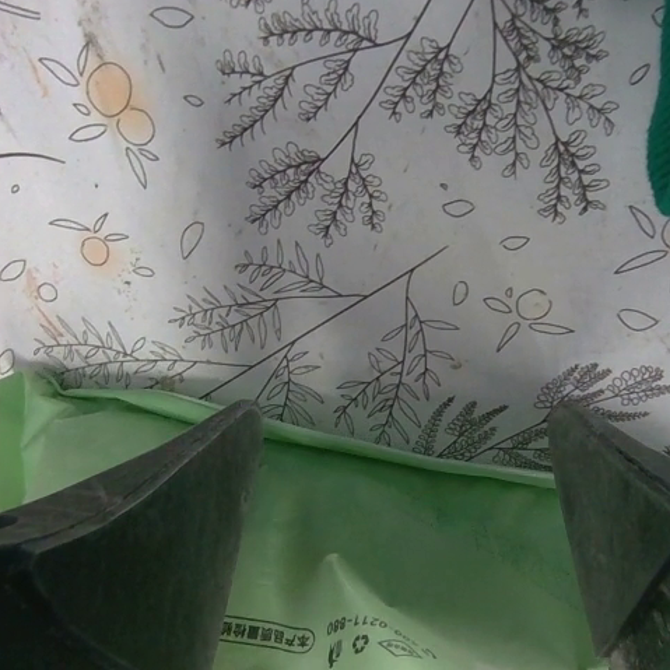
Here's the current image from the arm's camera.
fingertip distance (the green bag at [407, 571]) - 0.04 metres
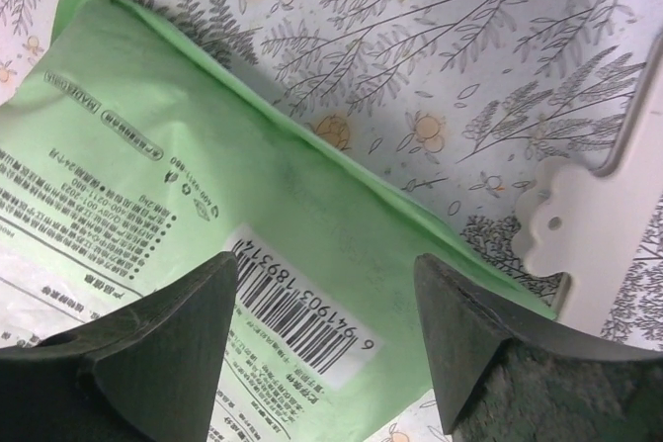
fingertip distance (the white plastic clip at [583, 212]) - 0.11 metres
